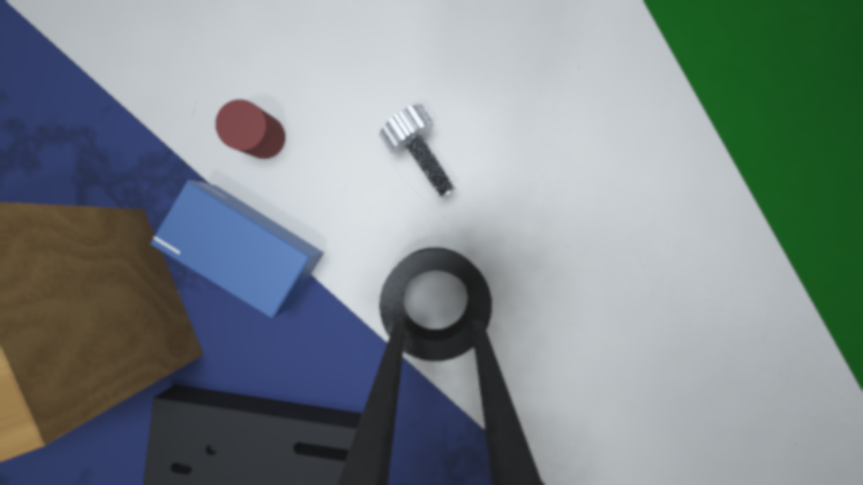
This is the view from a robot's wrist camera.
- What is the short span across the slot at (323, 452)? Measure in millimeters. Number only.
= 6
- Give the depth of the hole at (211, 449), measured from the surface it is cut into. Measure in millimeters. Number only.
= 3
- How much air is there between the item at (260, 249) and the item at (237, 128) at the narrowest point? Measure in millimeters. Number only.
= 21
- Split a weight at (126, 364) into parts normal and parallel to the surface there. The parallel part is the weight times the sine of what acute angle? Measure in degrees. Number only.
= 90
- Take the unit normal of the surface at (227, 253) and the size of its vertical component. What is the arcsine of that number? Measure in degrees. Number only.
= 90
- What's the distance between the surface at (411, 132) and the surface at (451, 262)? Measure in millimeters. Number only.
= 59
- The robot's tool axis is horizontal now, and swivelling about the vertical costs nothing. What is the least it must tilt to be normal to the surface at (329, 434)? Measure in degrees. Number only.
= 90
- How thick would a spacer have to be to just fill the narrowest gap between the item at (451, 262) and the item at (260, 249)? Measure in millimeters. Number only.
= 34
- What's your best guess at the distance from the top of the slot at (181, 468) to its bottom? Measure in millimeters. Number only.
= 5
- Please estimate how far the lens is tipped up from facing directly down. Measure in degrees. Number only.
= 3
